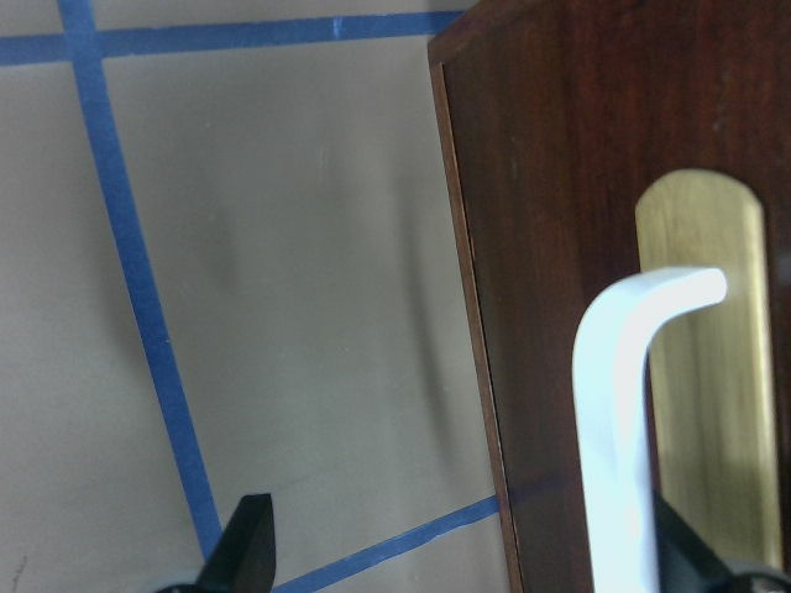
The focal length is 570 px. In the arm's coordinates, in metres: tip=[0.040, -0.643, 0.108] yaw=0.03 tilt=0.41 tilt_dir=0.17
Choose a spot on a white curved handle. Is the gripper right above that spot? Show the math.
White curved handle: at (618, 420)
Going straight down, the gripper lands at: (332, 413)
Gap right in the picture ≈ 0.023 m
Gap up in the picture ≈ 0.031 m
Picture right, in the arm's axes = (cos(yaw), sin(yaw)) = (cos(0.03), sin(0.03)) = (1.000, 0.030)
Picture up, in the arm's axes = (-sin(yaw), cos(yaw)) = (-0.030, 1.000)
Move = gap right × picture right + gap up × picture up = 0.023 × (1.000, 0.030) + 0.031 × (-0.030, 1.000) = (0.022, 0.032) m
Target = tip + move = (0.040, -0.643) + (0.022, 0.032) = (0.062, -0.611) m
Distance to move = √(0.022² + 0.032²) = 0.039 m
Lined up (within 0.02 m)? 0.039 ≥ 0.02, so no
